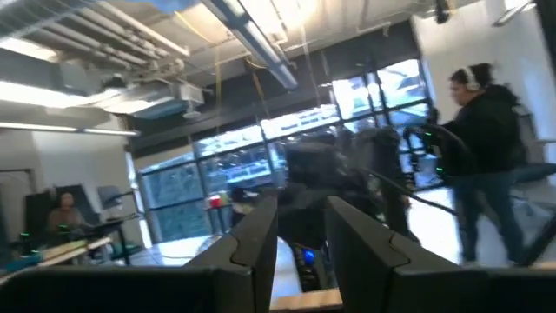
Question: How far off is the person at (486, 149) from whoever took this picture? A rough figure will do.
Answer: 6ft

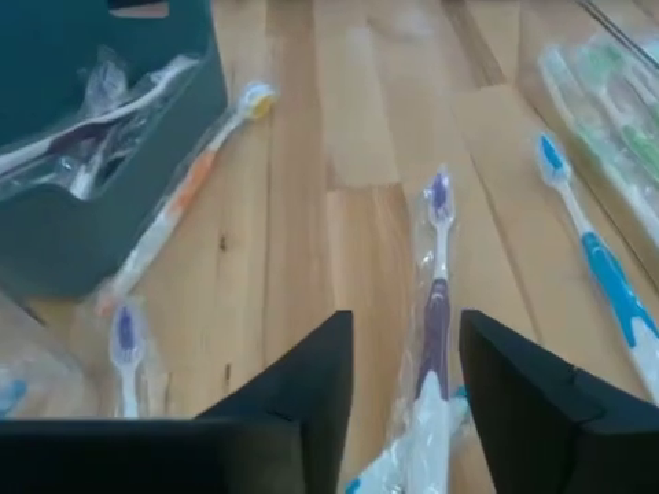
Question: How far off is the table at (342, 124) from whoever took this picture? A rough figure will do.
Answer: 1ft

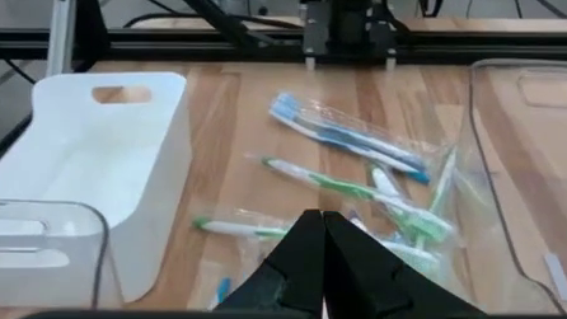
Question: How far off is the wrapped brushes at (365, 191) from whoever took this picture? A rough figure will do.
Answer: 1ft

